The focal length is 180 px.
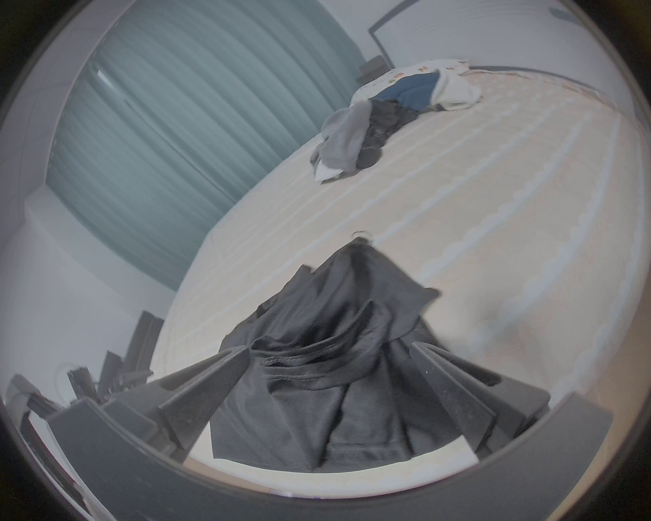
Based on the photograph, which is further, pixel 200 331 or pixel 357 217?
pixel 200 331

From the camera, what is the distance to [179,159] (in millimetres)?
1107

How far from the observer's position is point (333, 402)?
0.407 feet

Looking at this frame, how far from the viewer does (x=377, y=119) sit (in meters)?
0.340

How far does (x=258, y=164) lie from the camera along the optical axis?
1342mm

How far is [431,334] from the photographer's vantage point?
12.2 cm

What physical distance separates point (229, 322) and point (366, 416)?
0.312m

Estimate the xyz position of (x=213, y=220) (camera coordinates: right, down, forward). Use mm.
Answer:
(-1107, -404, 1546)

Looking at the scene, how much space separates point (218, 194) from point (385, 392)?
1800 millimetres

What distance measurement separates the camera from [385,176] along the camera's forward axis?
11.29 inches

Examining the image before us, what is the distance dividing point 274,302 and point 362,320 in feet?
0.465

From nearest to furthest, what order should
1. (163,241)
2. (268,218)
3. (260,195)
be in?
(268,218)
(260,195)
(163,241)

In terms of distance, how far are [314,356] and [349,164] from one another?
342 millimetres

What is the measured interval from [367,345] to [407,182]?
238mm

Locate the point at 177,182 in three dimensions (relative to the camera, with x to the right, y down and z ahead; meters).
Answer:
(-1.340, -0.709, 1.221)

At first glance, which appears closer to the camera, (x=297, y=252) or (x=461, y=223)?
(x=461, y=223)

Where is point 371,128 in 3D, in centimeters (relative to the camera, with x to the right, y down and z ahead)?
(11.1, -31.3, 34.9)

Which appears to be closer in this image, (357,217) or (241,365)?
(241,365)

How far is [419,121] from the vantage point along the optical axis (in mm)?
340

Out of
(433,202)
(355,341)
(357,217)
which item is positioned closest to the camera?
(355,341)

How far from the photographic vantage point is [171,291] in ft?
6.290

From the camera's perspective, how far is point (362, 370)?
0.419 feet

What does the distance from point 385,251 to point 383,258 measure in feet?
0.079
